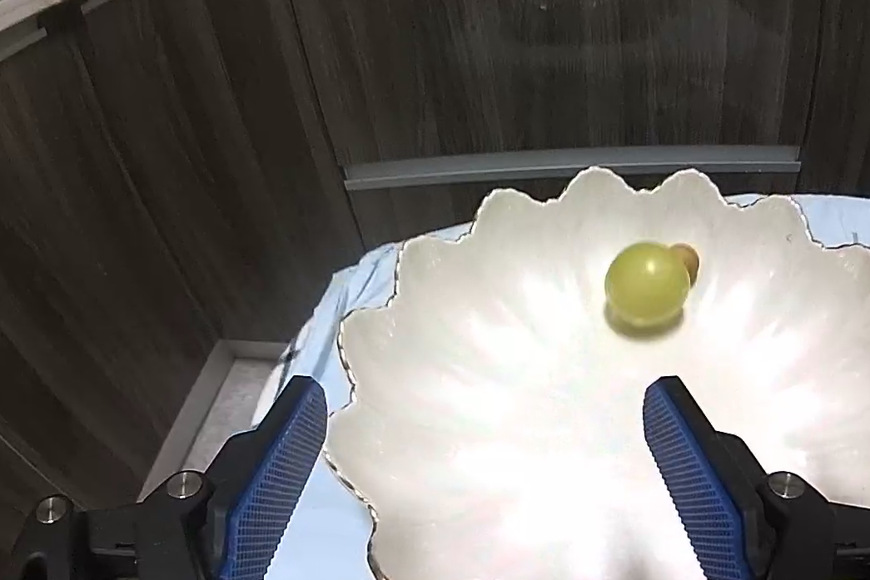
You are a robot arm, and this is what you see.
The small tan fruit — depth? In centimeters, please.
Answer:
28 cm
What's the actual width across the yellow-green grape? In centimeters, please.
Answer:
5 cm
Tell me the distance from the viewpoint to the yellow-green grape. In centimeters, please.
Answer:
26 cm
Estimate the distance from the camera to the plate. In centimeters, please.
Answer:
25 cm
